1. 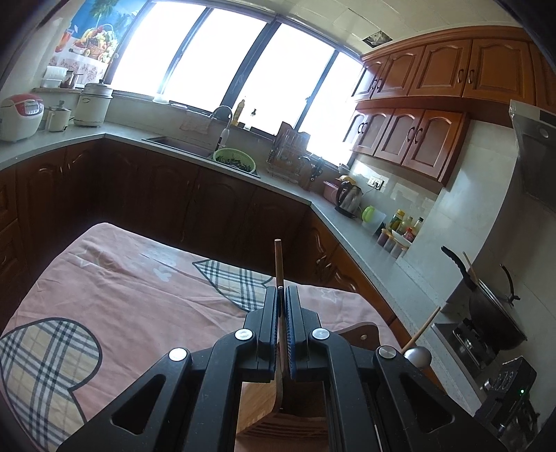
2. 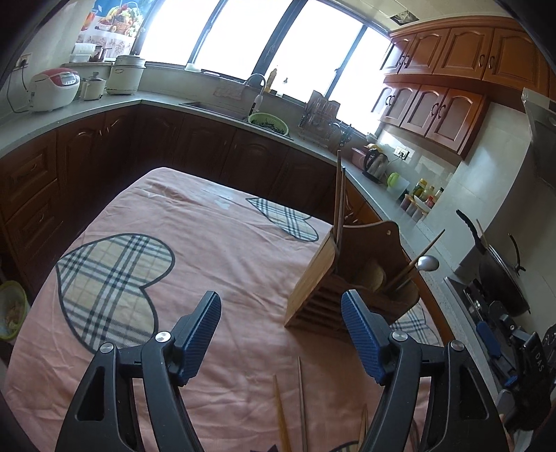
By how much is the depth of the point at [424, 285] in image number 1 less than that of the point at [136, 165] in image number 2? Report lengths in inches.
18.1 inches.
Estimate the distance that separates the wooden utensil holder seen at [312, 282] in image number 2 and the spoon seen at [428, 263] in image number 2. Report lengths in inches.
~7.8 inches.
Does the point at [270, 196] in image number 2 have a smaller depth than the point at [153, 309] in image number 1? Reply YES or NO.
NO.
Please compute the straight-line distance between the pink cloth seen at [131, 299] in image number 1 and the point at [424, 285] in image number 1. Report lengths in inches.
~44.7 inches.
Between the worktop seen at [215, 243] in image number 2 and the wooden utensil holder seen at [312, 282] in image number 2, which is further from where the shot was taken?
The worktop.
